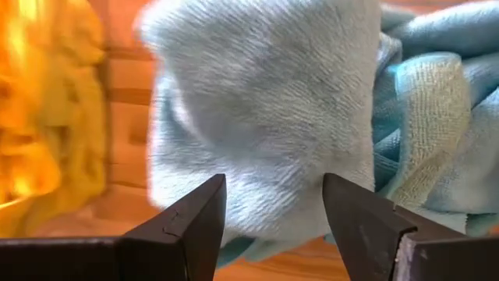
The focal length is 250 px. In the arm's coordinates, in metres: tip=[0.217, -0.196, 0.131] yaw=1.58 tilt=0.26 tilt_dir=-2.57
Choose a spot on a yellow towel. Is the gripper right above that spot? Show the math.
Yellow towel: at (52, 131)
Where the gripper would land: (278, 181)
Gap right in the image ≈ -0.182 m
Gap up in the image ≈ 0.014 m
Image right, in the arm's axes = (cos(yaw), sin(yaw)) = (cos(1.58), sin(1.58)) = (-0.009, 1.000)
Image up, in the arm's axes = (-sin(yaw), cos(yaw)) = (-1.000, -0.009)
Move = gap right * image right + gap up * image up = -0.182 * (-0.009, 1.000) + 0.014 * (-1.000, -0.009) = (-0.012, -0.182) m
New position = tip + move = (0.217, -0.196) + (-0.012, -0.182) = (0.205, -0.378) m
Length of the move = sqrt((-0.012)^2 + (-0.182)^2) = 0.182 m
Lined up (within 0.02 m)? 0.182 >= 0.02, so no
